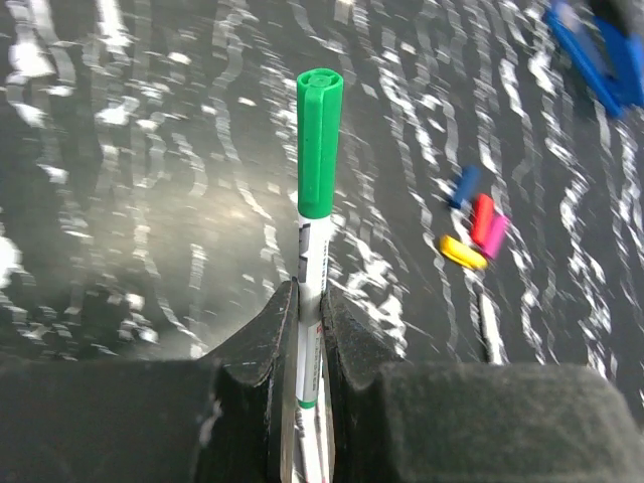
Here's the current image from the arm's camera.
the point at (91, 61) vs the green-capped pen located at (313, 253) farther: the point at (91, 61)
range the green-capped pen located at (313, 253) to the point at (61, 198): 0.167 meters
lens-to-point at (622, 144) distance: 0.461 meters
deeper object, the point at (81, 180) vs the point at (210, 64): the point at (210, 64)
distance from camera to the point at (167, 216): 0.240 meters
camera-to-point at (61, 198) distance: 0.217 meters
